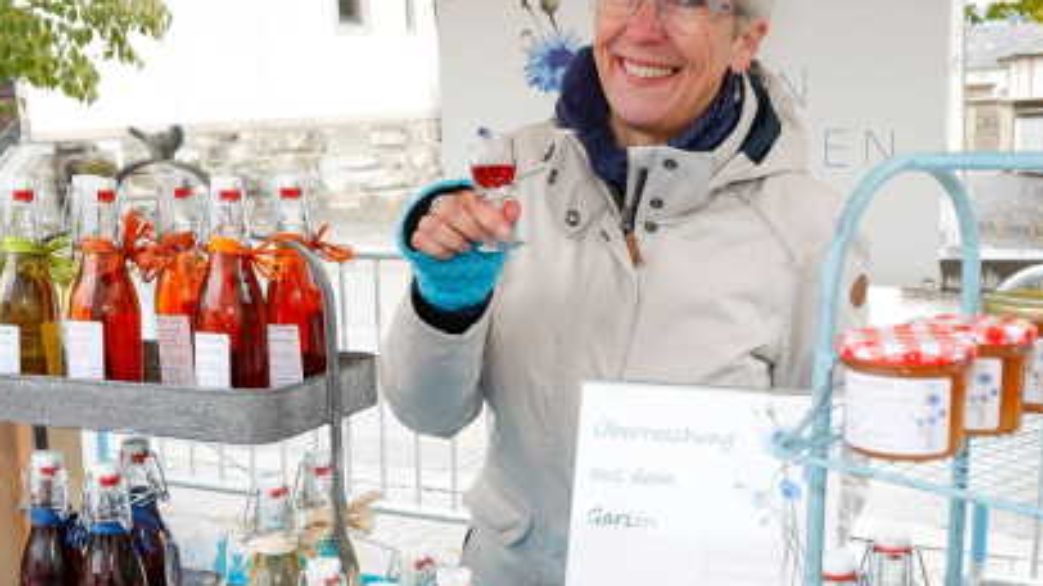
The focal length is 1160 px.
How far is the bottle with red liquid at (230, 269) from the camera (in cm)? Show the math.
Opposite edges: (225, 177), (231, 387)
True span ≈ 28.0 cm
Apparent span = √((231 − 225)² + (387 − 177)²) = 210 px
Depth = focal length × true span ÷ apparent span = 1160 × 28.0 ÷ 210 = 154.7 cm
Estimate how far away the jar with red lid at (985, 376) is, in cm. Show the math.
Opposite edges: (911, 325), (1032, 325)
True span ≈ 10.6 cm
Apparent span = 1032 − 911 = 121 px
Depth = focal length × true span ÷ apparent span = 1160 × 10.6 ÷ 121 = 101.6 cm
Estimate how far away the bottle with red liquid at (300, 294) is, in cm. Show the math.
Opposite edges: (288, 177), (296, 382)
True span ≈ 28.3 cm
Apparent span = √((296 − 288)² + (382 − 177)²) = 205 px
Depth = focal length × true span ÷ apparent span = 1160 × 28.3 ÷ 205 = 160.1 cm
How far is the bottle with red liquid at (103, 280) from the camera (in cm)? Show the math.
Opposite edges: (104, 179), (103, 380)
True span ≈ 28.0 cm
Apparent span = √((104 − 103)² + (380 − 179)²) = 201 px
Depth = focal length × true span ÷ apparent span = 1160 × 28.0 ÷ 201 = 161.6 cm
